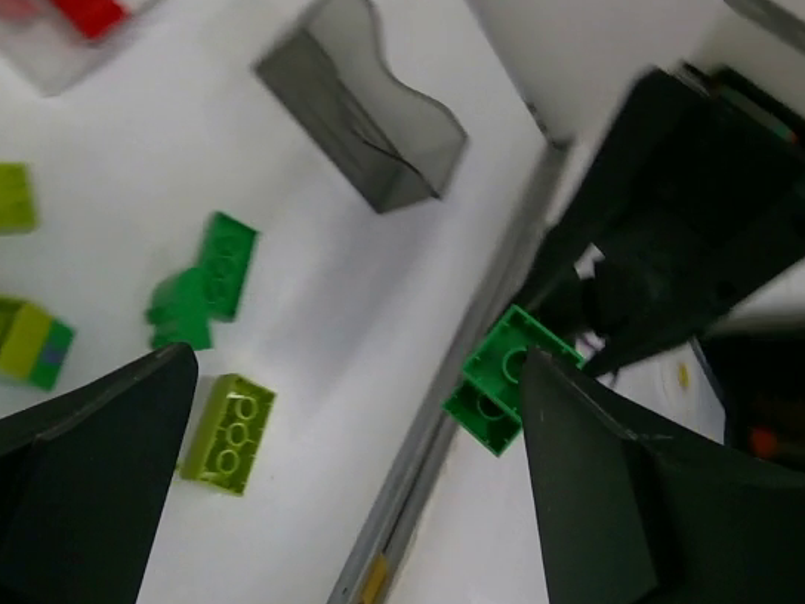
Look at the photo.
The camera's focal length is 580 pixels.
Measure the gap from the fingertips to the green square brick at (494, 366). I need it in centimeters. Answer in JSON.
=> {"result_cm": 8.2}
Give me the side offset to the green lego at (225, 446), measured from the fingertips. I need it in centimeters. Answer in JSON. Positive means right.
=> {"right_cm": -7.6}
Please report the distance between the lens and the green lego at (225, 446). I need it in centimeters. Answer in JSON.
=> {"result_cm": 33.0}
